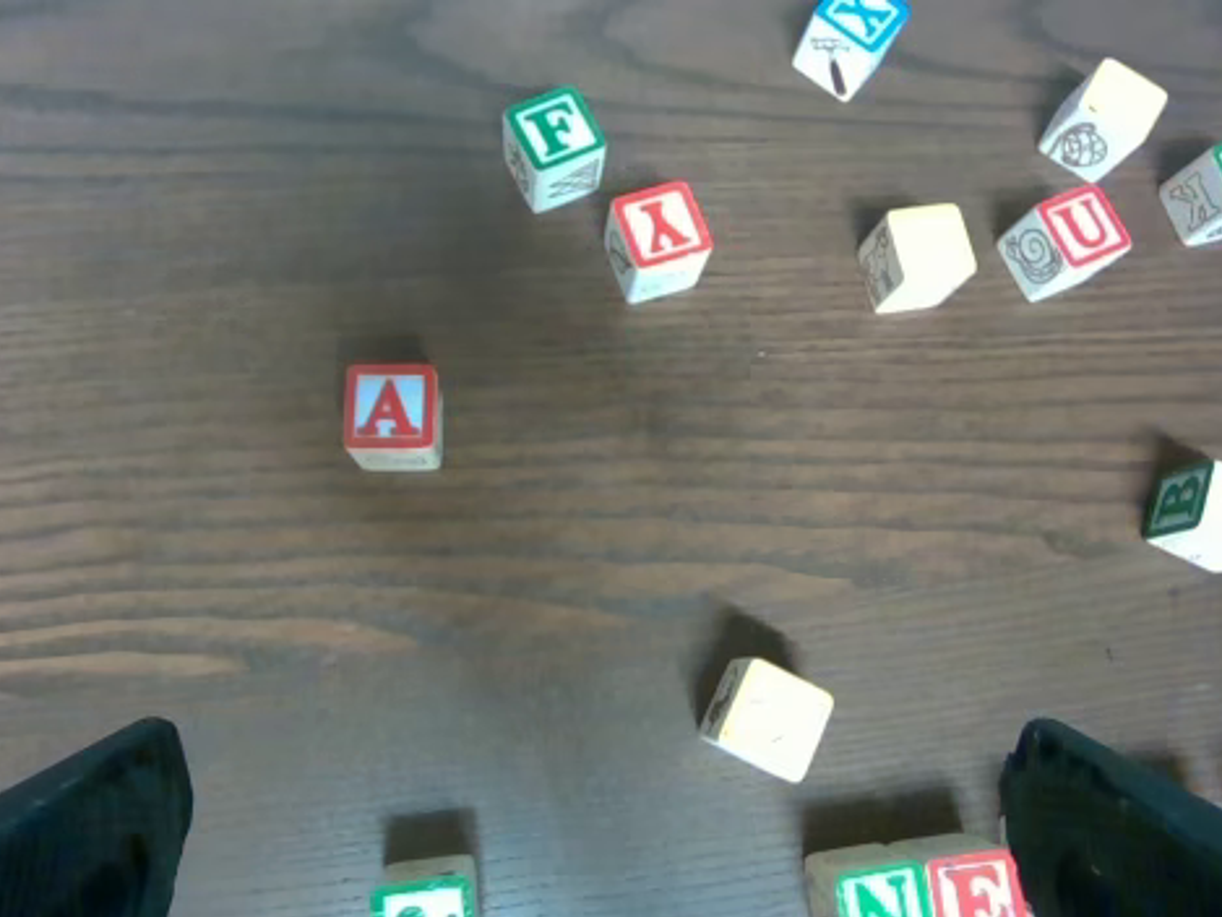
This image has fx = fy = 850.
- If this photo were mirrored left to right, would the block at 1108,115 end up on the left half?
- Yes
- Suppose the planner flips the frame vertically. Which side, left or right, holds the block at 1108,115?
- Right
